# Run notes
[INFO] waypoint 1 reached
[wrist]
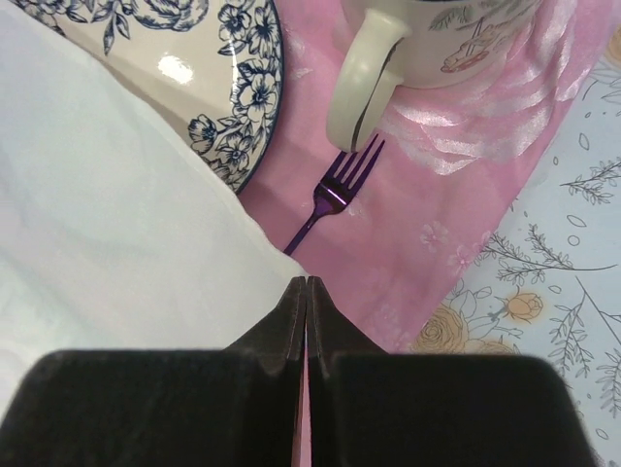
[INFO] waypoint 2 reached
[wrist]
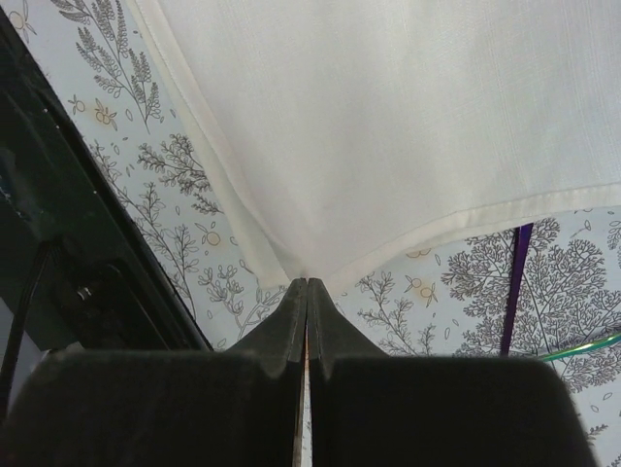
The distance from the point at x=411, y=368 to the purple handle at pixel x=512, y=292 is 220 millimeters.
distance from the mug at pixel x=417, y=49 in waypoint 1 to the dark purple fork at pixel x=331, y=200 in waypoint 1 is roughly 105 millimeters
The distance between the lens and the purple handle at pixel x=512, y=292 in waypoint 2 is 222 millimeters.
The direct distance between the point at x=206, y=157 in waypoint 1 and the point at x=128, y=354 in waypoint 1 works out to 235 millimeters.
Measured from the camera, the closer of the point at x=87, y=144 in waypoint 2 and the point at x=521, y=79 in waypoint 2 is the point at x=521, y=79 in waypoint 2.
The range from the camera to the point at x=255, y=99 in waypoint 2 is 205 millimeters.
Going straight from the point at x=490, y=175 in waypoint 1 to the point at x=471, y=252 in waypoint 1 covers 45 millimeters.
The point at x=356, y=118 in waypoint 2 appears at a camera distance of 201 millimeters.
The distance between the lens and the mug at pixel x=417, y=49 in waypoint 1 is 163 millimeters.
